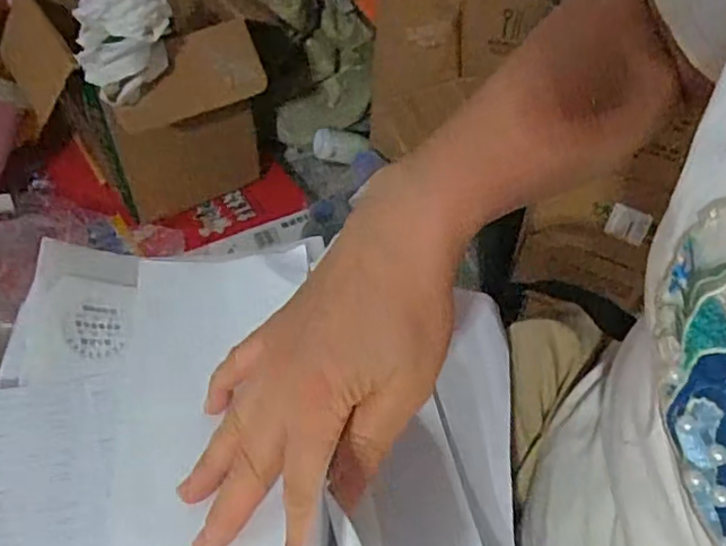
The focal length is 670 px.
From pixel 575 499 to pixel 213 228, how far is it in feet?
2.802

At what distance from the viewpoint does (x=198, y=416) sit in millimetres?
352

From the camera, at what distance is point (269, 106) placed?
116.0 centimetres

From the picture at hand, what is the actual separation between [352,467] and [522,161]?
0.531ft

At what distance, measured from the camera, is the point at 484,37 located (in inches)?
27.79

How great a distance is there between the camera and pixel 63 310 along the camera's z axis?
38.0cm

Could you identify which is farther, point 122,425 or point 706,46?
point 122,425

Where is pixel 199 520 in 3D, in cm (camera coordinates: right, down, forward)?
(-7.7, 11.8, 31.7)

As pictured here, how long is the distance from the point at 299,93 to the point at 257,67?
0.254m

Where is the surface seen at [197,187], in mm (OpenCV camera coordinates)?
(-273, -142, 1115)

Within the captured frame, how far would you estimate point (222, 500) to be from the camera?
301 mm

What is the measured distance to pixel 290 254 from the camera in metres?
0.418

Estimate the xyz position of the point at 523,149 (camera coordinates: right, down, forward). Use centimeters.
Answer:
(7.8, -5.9, 31.8)

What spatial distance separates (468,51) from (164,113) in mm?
418

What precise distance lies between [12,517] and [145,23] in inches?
26.67

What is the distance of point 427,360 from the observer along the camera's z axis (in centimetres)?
27.7

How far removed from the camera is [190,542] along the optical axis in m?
0.311

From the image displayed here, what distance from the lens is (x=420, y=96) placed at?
79.4cm

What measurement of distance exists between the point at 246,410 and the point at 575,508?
16.6 centimetres

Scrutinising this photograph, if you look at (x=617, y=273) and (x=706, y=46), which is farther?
(x=617, y=273)

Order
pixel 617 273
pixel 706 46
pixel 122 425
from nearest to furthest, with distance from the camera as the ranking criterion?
1. pixel 706 46
2. pixel 122 425
3. pixel 617 273

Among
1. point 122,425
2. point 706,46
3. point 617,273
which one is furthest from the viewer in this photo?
point 617,273

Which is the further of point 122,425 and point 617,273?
point 617,273
